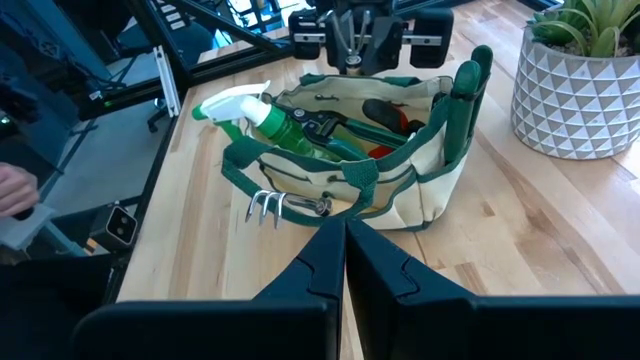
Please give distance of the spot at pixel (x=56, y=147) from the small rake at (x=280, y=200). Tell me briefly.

Around 2.936 m, point to point.

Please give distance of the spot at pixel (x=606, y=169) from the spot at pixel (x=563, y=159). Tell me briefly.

Around 0.038 m, point to point.

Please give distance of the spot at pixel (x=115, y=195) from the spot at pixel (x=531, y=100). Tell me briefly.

Around 2.214 m, point to point.

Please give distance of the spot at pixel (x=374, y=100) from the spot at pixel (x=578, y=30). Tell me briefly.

Around 0.193 m, point to point.

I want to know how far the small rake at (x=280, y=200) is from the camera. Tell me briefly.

About 0.274 m.

